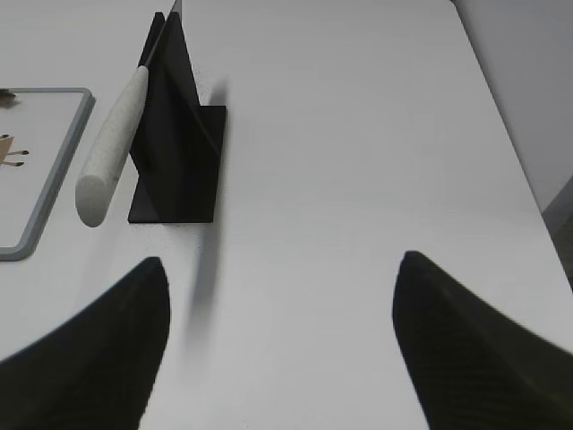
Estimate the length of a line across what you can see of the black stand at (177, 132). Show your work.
Real span ≈ 18.6 cm
Edges: (168, 222), (187, 52)
Span in pixels = sqrt((187 - 168)^2 + (222 - 52)^2) = 171 px
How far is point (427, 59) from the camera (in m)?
0.587
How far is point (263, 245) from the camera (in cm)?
42.2
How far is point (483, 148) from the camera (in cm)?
49.5
